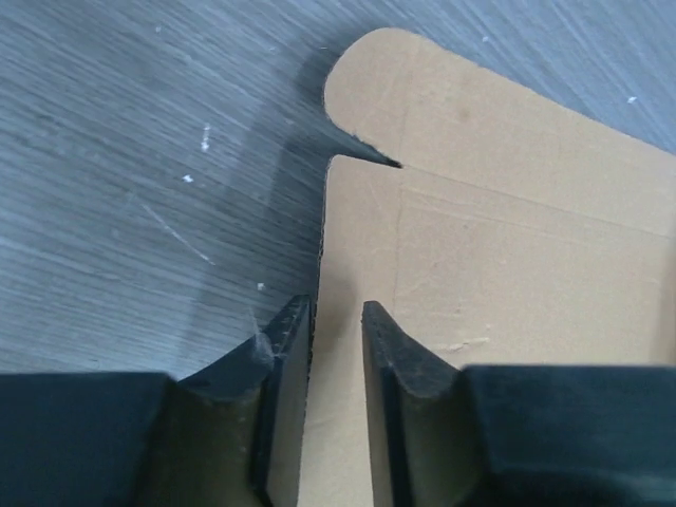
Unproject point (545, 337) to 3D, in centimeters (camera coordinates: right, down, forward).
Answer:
(12.5, 5.0, 24.8)

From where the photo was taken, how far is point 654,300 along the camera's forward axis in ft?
0.953

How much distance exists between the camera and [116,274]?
16.0cm

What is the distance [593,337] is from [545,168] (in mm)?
121

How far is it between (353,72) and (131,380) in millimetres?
168

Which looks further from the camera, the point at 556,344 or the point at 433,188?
the point at 556,344

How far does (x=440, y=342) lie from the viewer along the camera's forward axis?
8.37 inches

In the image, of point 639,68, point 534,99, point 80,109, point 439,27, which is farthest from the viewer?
point 639,68

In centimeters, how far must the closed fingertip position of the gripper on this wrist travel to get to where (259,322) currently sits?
5.5

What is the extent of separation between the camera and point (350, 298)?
192 millimetres

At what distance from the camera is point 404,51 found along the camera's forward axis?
0.599 feet

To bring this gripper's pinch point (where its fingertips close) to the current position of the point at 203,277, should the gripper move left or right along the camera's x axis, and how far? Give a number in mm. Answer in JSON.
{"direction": "left", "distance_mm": 55}

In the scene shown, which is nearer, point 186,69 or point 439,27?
point 186,69

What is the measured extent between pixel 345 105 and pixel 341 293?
0.082 meters

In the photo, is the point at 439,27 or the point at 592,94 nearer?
the point at 439,27

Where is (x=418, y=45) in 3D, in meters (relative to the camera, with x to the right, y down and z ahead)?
(0.036, -0.095, 0.186)

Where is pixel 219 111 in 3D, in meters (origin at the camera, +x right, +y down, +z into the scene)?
(-0.047, -0.057, 0.162)

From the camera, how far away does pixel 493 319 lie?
0.748 feet

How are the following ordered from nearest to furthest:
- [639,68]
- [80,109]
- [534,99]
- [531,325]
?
[80,109], [534,99], [531,325], [639,68]

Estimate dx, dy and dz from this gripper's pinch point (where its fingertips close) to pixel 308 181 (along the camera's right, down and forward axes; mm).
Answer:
(-11, -50, 35)

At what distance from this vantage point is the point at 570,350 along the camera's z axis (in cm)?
26.2

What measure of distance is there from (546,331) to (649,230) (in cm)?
10.9

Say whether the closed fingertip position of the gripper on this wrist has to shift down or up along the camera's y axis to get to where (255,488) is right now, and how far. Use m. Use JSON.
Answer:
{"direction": "down", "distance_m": 0.022}

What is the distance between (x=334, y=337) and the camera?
0.192 metres

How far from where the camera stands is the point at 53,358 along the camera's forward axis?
0.157 meters

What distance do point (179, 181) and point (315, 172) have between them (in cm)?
5.8

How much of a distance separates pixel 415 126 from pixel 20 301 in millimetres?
174
